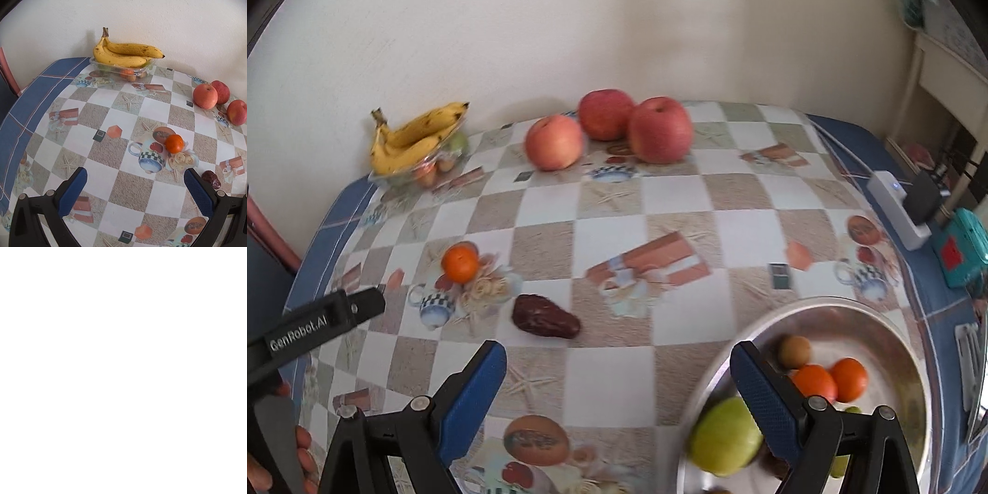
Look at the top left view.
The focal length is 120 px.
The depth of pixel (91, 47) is 16.3 inches.
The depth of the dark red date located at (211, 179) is 5.8 inches.
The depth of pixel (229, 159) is 7.2 inches.
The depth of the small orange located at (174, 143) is 7.5 inches.
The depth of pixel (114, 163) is 8.1 inches.
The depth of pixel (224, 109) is 10.8 inches.
